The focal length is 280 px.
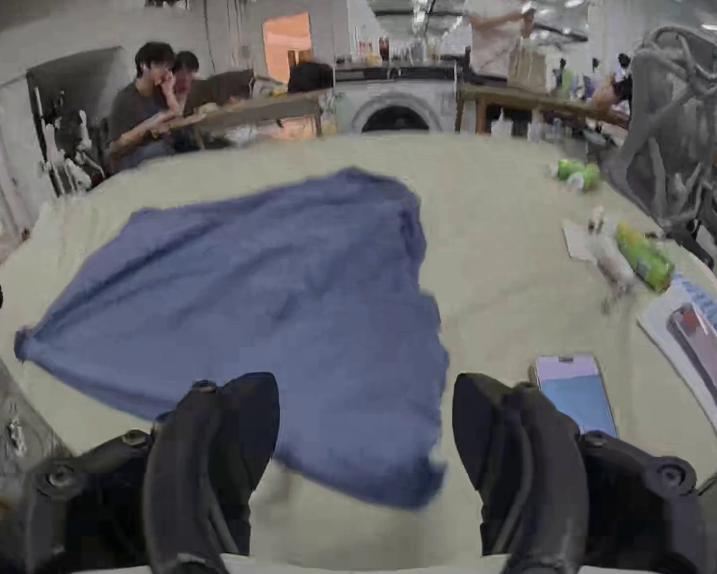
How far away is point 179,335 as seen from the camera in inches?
10.42

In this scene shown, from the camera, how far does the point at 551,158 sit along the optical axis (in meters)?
0.660

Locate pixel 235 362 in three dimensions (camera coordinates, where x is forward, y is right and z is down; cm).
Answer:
(24.0, -11.3, 7.2)

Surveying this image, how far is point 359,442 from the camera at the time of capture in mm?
181

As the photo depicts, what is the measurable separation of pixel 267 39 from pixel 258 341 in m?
6.824

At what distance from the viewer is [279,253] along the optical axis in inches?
13.98

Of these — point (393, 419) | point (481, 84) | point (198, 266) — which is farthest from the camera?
point (481, 84)

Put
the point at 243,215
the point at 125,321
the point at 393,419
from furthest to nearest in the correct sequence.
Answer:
the point at 243,215
the point at 125,321
the point at 393,419

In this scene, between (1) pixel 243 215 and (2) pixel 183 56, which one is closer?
(1) pixel 243 215

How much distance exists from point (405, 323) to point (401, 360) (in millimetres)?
42

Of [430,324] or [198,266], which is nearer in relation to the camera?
[430,324]

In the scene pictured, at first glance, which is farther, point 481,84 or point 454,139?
point 481,84

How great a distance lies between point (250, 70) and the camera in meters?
1.269

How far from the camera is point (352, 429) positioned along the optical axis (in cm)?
18.8

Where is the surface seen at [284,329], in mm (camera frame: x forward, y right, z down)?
(268, -72, 43)

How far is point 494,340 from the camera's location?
0.244 m

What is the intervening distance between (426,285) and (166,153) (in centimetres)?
154.6

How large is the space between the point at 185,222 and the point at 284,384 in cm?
39.7

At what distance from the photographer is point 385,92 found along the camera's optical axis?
107.5 cm

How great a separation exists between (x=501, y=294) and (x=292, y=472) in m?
0.264

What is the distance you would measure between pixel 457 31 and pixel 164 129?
825.5 centimetres

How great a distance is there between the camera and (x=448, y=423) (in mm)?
197

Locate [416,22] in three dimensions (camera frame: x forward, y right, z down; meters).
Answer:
(5.116, 1.562, -7.035)
